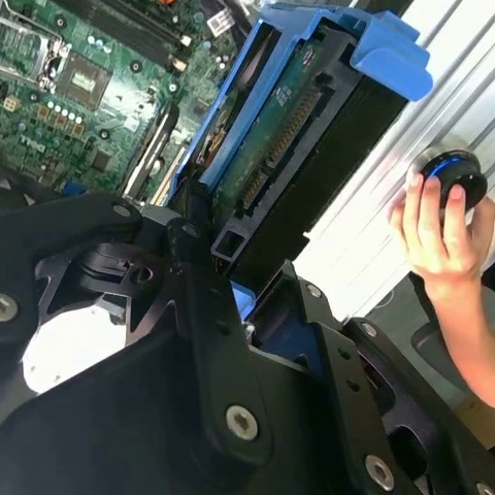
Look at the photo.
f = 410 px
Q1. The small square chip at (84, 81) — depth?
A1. about 38.7 cm

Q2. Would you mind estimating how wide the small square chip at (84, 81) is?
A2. about 4.2 cm

